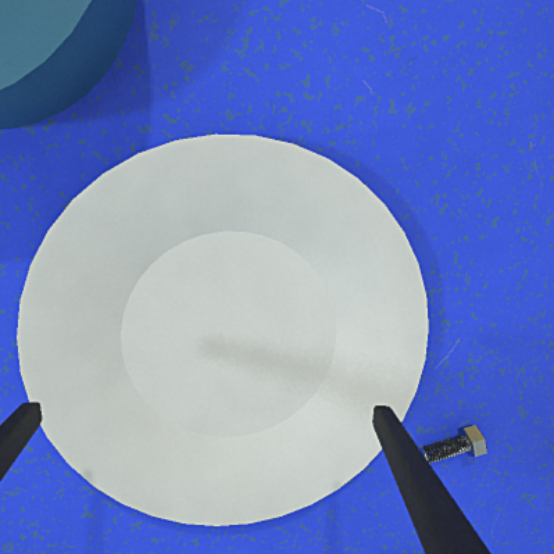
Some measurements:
Of the plate seen at column 221, row 329 and pixel column 335, row 408, the one with less distance to the fingertips is the plate seen at column 221, row 329.
From the hand's current position, the bolt seen at column 457, row 445 is to the right.
For the jaws to point directly at the bolt seen at column 457, row 445, the camera frame direction is down.
Before approaching pixel column 532, row 465, the arm must first move 146 mm to the right and 81 mm down.
The camera sees the bolt seen at column 457, row 445 at a depth of 210 mm.
